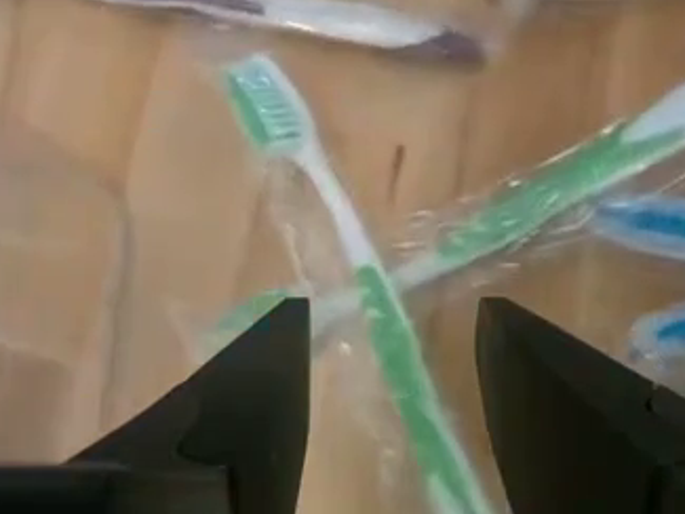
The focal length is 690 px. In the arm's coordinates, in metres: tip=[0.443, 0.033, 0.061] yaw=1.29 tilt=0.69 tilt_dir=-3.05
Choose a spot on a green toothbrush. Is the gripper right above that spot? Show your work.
Green toothbrush: pixel (393, 342)
Where the gripper would land: (459, 356)
Gap right in the image: about -0.016 m
Gap up in the image: about 0.005 m
Image right, in the arm's axes = (cos(yaw), sin(yaw)) = (cos(1.29), sin(1.29)) = (0.277, 0.961)
Image up, in the arm's axes = (-sin(yaw), cos(yaw)) = (-0.961, 0.277)
Move = gap right * image right + gap up * image up = -0.016 * (0.277, 0.961) + 0.005 * (-0.961, 0.277) = (-0.009, -0.014) m
Goal = tip + move = (0.443, 0.033) + (-0.009, -0.014) = (0.434, 0.019) m
Distance to move = sqrt((-0.009)^2 + (-0.014)^2) = 0.017 m
Lined up (within 0.02 m)? 0.017 < 0.02, so yes
